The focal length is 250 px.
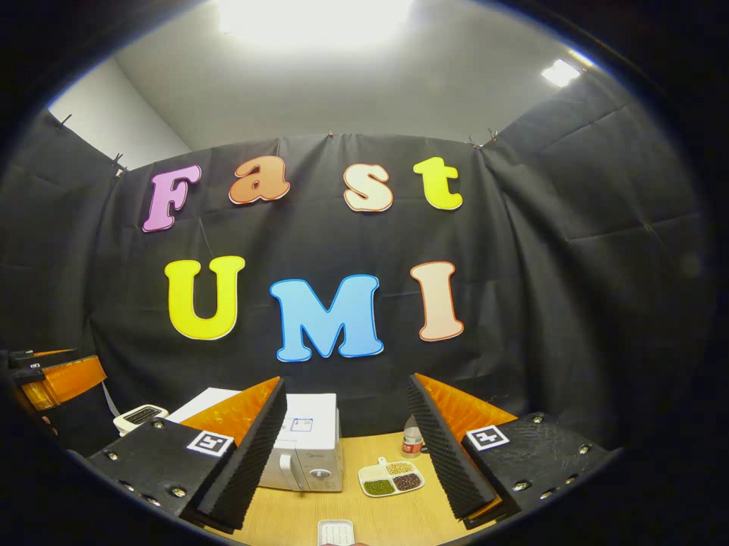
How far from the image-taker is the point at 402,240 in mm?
819

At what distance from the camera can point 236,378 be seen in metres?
0.634

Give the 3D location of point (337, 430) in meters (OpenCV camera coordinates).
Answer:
(-0.053, 0.419, 0.451)

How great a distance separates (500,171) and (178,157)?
141.9cm

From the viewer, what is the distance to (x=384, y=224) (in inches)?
32.21

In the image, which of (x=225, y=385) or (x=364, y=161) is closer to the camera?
(x=225, y=385)

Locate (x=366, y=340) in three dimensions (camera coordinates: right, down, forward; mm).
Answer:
(9, 245, 752)

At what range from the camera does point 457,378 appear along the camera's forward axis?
0.753 m

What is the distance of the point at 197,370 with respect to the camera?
1.983ft

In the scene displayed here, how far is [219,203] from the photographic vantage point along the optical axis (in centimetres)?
71.0

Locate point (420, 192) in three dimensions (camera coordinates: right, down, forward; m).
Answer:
(0.219, -0.347, 0.866)

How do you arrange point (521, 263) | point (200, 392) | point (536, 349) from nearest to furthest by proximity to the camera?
point (200, 392), point (536, 349), point (521, 263)

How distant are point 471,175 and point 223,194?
3.325 ft

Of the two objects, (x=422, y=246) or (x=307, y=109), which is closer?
(x=422, y=246)

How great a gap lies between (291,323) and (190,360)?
403 millimetres

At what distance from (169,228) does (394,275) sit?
2.769 ft

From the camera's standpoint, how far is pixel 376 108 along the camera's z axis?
5.414 feet

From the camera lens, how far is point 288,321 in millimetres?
717

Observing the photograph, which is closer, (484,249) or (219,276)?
(219,276)

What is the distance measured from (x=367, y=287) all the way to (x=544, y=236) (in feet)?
2.293

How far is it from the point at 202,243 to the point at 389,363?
784 millimetres

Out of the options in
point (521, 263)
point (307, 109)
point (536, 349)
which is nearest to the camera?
point (536, 349)

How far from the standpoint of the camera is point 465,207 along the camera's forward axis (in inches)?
34.74
